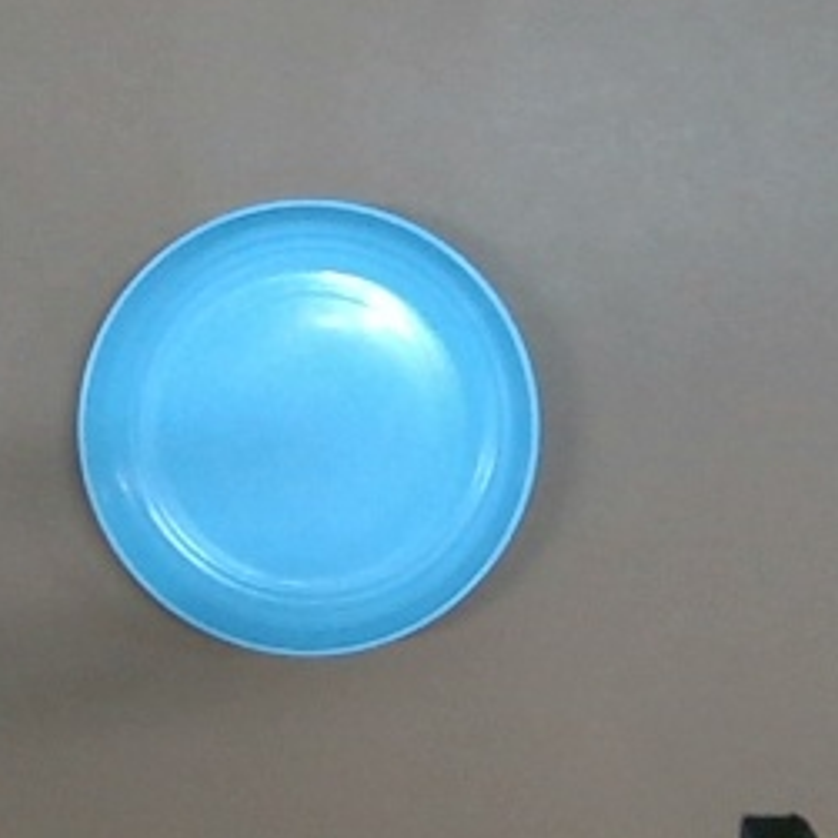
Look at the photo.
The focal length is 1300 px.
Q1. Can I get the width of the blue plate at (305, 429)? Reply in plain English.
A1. Somewhere near 198 mm.

